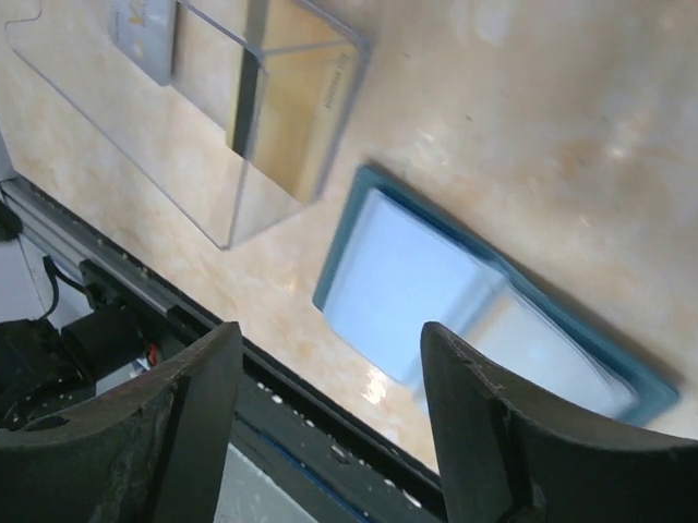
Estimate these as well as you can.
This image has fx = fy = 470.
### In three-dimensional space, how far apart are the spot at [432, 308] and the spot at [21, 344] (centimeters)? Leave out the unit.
36

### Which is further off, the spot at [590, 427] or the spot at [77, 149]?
spot at [77, 149]

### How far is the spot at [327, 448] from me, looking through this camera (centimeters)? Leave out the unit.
36

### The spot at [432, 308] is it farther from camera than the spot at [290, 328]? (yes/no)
no

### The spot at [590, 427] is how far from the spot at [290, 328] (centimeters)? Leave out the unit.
26

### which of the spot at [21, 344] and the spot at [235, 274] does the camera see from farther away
spot at [21, 344]

